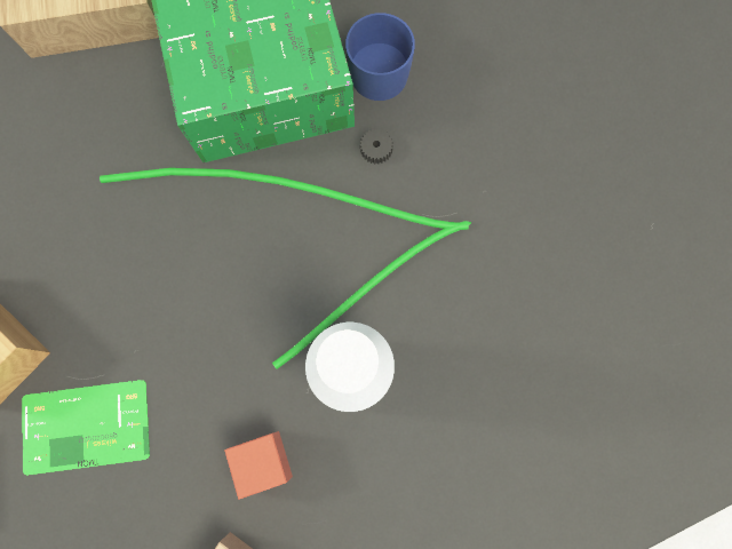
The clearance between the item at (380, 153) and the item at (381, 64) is 3 cm.
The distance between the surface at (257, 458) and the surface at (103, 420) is 12 cm.
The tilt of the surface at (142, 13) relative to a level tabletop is 90 deg.
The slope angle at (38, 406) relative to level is 0 deg.
